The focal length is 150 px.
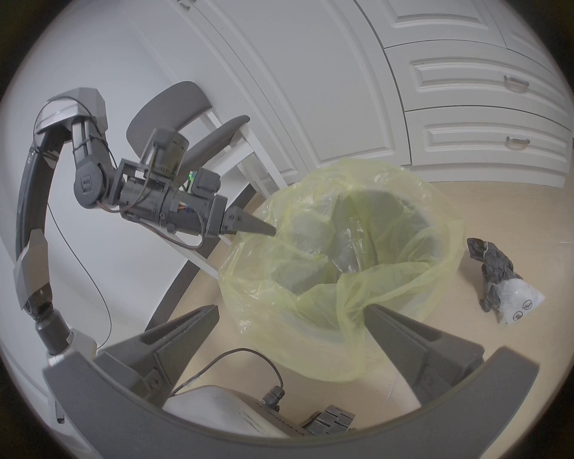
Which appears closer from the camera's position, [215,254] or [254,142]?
[254,142]

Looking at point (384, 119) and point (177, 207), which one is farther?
point (384, 119)

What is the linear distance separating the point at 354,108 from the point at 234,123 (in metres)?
0.348

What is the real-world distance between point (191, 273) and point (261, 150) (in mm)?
791

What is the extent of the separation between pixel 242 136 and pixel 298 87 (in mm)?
264

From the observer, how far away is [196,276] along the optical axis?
80.6 centimetres

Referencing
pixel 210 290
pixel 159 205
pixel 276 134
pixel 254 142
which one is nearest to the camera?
pixel 159 205

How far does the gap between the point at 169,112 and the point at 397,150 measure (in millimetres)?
874

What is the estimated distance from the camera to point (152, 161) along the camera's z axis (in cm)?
14.6

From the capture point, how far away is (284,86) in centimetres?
39.1

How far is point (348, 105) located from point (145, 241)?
1045 millimetres

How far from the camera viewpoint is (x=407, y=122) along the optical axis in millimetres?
320

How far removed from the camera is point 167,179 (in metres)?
0.169

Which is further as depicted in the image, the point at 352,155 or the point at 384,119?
the point at 352,155

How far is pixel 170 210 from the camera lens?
6.71 inches

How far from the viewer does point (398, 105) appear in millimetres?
295

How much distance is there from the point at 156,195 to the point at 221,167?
0.680 feet

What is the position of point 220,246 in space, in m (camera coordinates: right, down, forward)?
(-0.411, 0.103, 0.908)

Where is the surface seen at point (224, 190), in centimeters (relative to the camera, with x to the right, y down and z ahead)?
(-41.3, -25.8, 96.5)

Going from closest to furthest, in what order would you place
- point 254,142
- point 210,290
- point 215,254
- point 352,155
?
point 254,142 → point 352,155 → point 210,290 → point 215,254

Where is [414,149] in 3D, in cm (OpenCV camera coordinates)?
(39.9, -25.1, 36.5)

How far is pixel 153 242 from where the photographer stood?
65.4 centimetres

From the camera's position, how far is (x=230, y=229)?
18.8 centimetres
